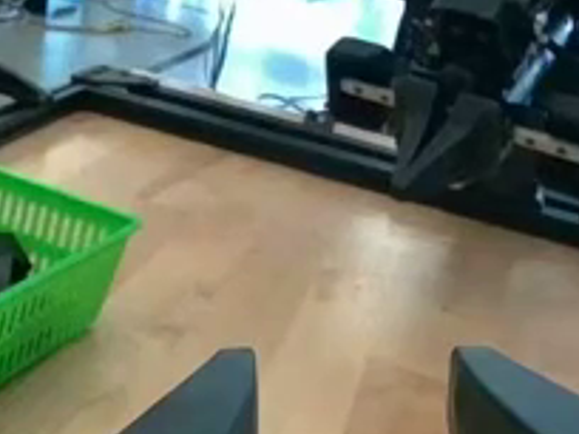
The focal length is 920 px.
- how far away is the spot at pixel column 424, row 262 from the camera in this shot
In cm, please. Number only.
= 66.3
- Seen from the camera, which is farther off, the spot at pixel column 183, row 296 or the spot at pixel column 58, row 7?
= spot at pixel column 58, row 7
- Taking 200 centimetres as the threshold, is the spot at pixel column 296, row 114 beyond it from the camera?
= No
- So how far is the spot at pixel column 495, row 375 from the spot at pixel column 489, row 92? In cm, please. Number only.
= 48.8
